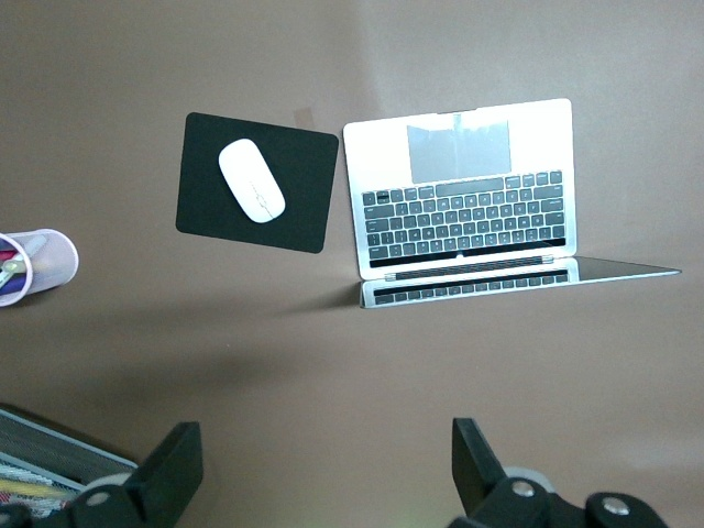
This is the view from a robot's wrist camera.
Query: distance camera the mouse @ (250, 182)
Result: 55.6 cm
Query: distance from camera to the laptop @ (462, 193)?
Result: 57.4 cm
Query: Please give distance of the laptop @ (462, 193) from pixel (308, 184).
Result: 20.8 cm
Query: Checking: how far is pixel (527, 87) from my camera right now?
Result: 55.8 cm
